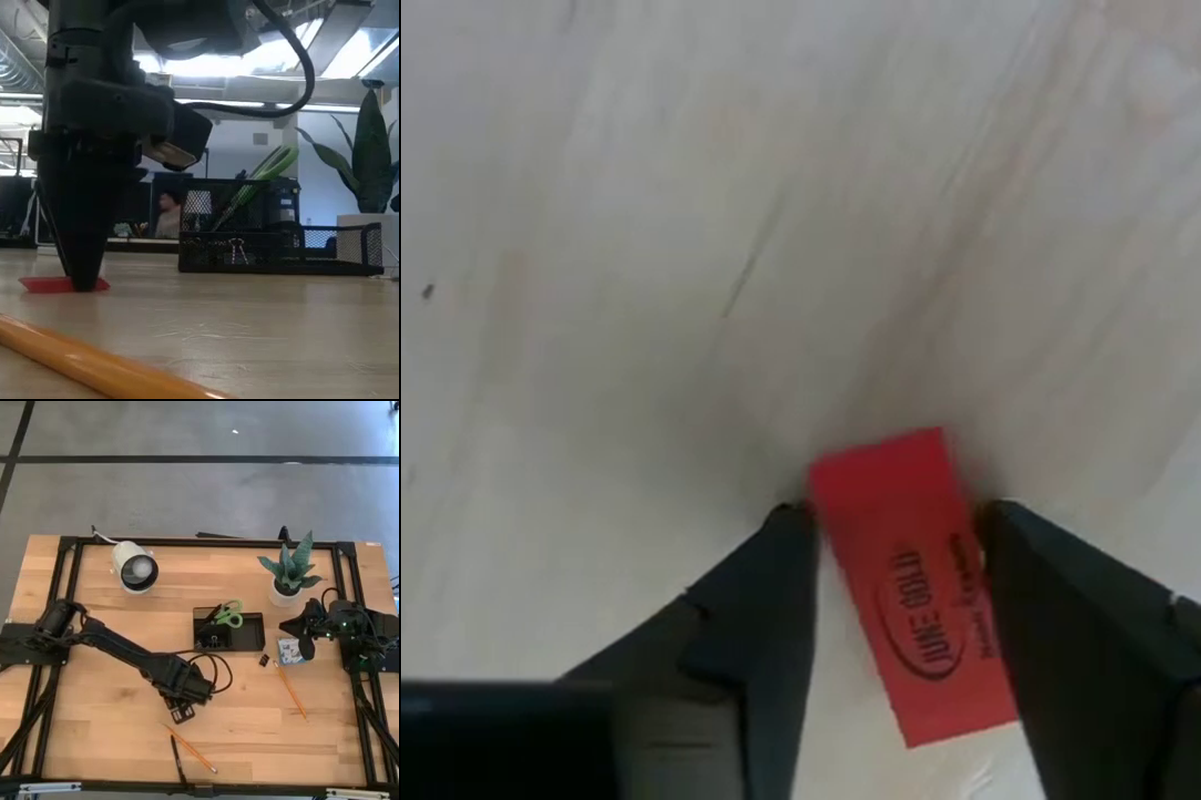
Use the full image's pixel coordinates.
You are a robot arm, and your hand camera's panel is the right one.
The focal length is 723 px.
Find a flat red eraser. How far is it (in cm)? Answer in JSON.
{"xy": [911, 583], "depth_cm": 10.2}
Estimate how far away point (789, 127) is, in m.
0.09
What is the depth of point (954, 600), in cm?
10.3
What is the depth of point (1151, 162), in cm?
9.2
